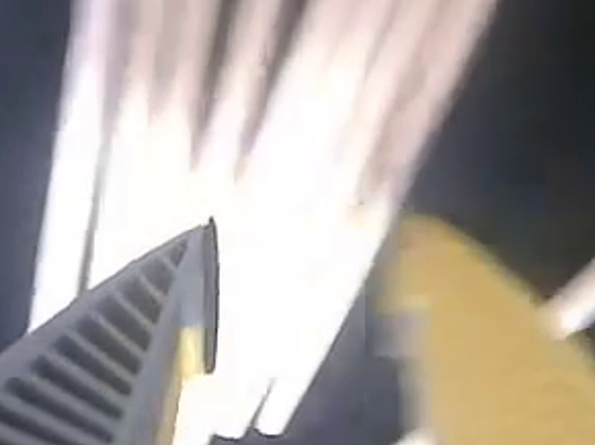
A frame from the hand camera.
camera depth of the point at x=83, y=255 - 15.6 centimeters.
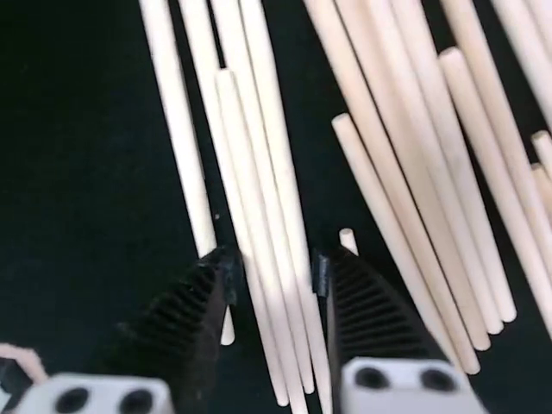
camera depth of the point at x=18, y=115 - 10.4 centimeters.
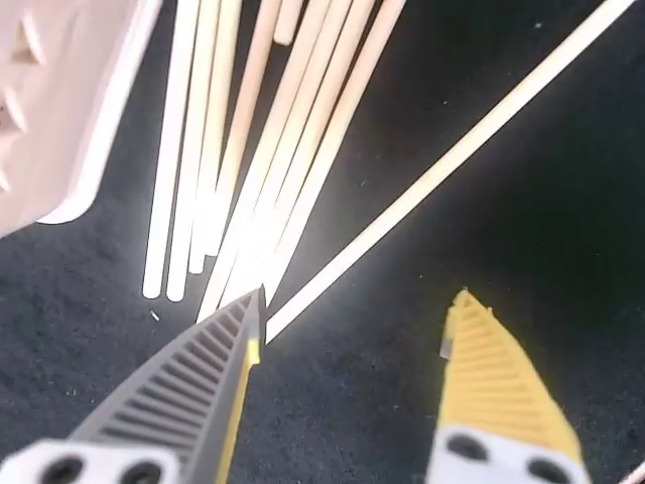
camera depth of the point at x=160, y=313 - 17.2 centimeters.
